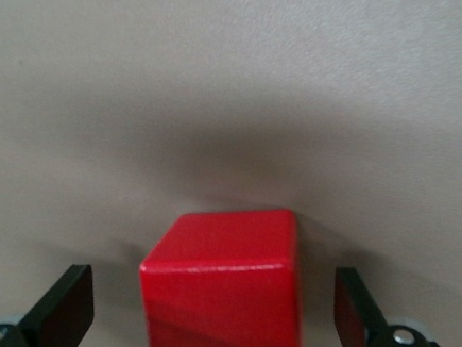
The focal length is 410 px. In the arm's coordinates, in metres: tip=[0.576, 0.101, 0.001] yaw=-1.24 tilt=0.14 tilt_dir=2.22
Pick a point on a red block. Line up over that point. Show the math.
Red block: pixel (223, 292)
Going straight down, the gripper lands at: (215, 276)
Error right in the picture ≈ 0.010 m
Error up in the picture ≈ 0.014 m (measured parallel to the ground, though from here the point appears below the landing spot)
Picture right, in the arm's axes = (cos(yaw), sin(yaw)) = (cos(-1.24), sin(-1.24)) = (0.325, -0.946)
Picture up, in the arm's axes = (-sin(yaw), cos(yaw)) = (0.946, 0.325)
Move = error right * picture right + error up * picture up = 0.010 * (0.325, -0.946) + 0.014 * (0.946, 0.325) = (0.016, -0.005) m
New position = tip + move = (0.576, 0.101) + (0.016, -0.005) = (0.592, 0.096) m
Length of the move = sqrt(0.016^2 + (-0.005)^2) = 0.017 m
Already lined up (within 0.02 m)? 0.017 < 0.02, so yes
